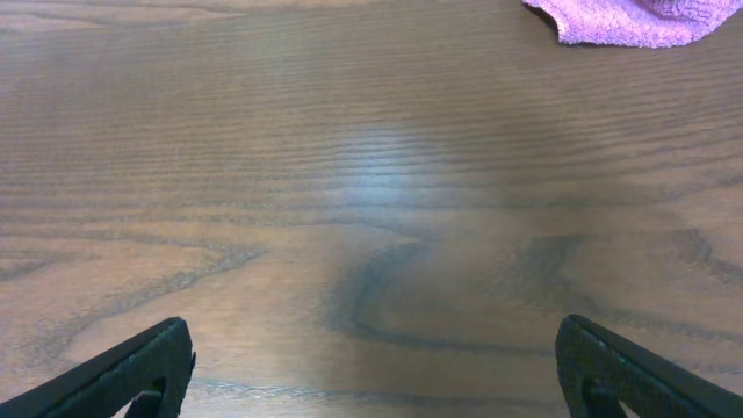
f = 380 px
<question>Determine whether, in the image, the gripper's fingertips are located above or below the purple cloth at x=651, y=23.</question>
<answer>below</answer>
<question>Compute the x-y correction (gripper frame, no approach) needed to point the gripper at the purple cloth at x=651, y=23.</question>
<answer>right 0.171 meters, then up 0.079 meters</answer>
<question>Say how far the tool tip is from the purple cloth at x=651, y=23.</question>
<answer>~0.261 meters</answer>
